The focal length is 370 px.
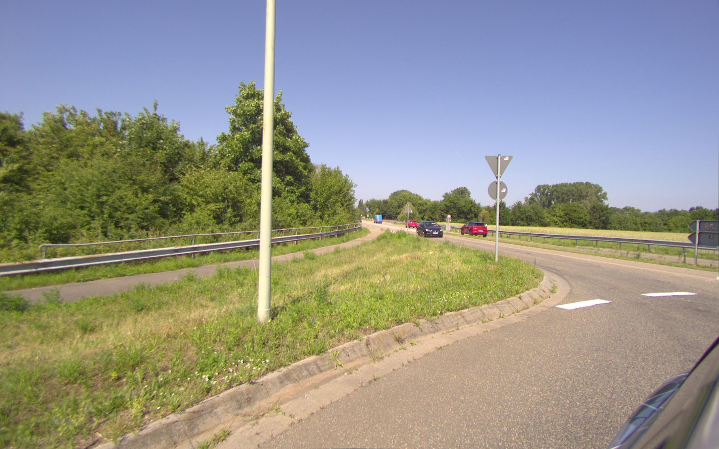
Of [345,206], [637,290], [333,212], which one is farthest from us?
[345,206]

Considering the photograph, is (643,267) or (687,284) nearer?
(687,284)

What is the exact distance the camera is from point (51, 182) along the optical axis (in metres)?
15.2

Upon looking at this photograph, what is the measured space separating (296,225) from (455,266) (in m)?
16.0

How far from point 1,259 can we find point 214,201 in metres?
9.88

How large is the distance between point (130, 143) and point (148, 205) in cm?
600

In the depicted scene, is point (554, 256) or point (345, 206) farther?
point (345, 206)

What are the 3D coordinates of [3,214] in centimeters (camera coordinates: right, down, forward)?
(-1032, -16, 1092)

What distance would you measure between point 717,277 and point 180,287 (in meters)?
15.1

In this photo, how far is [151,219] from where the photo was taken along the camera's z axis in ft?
51.7

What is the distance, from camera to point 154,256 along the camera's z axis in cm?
1249

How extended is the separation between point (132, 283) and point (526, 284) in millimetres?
9821

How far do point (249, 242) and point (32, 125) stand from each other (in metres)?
13.0

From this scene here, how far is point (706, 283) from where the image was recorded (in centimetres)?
962

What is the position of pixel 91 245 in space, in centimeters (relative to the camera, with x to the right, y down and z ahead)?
(-808, 75, 1143)

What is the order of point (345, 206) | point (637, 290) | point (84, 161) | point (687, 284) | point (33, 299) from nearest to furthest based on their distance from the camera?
1. point (33, 299)
2. point (637, 290)
3. point (687, 284)
4. point (84, 161)
5. point (345, 206)

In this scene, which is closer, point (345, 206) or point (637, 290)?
point (637, 290)

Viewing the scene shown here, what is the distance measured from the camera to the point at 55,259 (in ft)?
32.7

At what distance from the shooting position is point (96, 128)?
17.6m

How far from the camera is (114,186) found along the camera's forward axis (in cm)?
1501

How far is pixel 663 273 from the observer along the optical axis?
38.2 ft

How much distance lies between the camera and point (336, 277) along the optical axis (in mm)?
10507

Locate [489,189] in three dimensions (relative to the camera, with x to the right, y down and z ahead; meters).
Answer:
(4.17, -0.93, 11.53)
